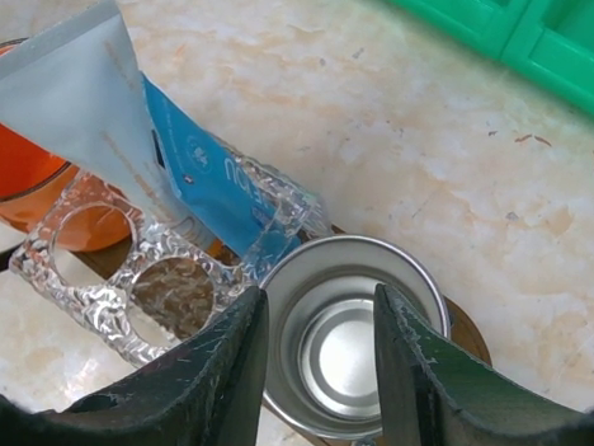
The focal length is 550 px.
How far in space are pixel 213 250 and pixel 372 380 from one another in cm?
9.2

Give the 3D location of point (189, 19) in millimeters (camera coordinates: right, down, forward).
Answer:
(-79, -151, 414)

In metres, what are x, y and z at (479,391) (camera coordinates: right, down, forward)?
(0.027, 0.025, 0.078)

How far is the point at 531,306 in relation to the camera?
30.3 cm

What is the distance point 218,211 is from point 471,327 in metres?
0.154

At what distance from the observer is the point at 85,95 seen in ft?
0.585

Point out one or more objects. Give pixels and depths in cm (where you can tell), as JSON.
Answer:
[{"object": "tray", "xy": [462, 343]}, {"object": "white tube", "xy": [71, 80], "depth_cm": 17.4}, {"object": "metal cup", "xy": [342, 346], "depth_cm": 24.7}, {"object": "clear holder", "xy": [102, 283]}, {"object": "blue tube", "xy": [204, 181], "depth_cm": 18.9}]

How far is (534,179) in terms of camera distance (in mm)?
329

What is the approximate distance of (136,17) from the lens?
0.422 metres

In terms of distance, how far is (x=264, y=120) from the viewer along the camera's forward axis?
0.374 m

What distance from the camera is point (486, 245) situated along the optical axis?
32.0 cm

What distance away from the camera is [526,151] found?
0.336m

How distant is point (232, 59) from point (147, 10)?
0.281 ft

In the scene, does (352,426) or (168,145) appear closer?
(168,145)

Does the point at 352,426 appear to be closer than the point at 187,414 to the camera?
No

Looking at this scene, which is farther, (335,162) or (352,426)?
(335,162)

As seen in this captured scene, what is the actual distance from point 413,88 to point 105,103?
0.235 metres

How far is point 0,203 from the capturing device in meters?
0.250
